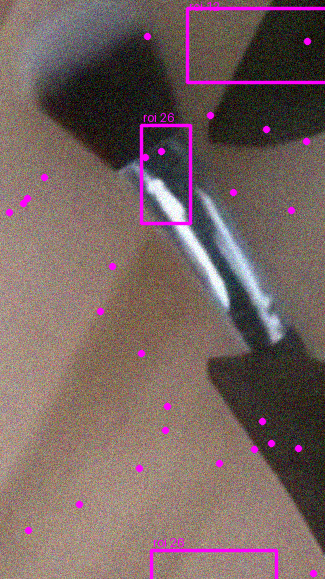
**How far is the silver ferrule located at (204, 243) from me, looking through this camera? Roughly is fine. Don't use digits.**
One hundred two millimetres

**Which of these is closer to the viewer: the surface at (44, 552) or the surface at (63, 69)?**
The surface at (63, 69)

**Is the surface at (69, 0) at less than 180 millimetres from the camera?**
Yes

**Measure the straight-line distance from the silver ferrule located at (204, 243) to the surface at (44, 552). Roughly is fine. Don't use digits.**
Seventy-five millimetres

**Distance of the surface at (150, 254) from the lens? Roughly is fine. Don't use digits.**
One hundred five millimetres

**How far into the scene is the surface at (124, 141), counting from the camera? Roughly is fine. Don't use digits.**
Ninety-three millimetres

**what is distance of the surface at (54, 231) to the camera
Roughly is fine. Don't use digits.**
One hundred millimetres

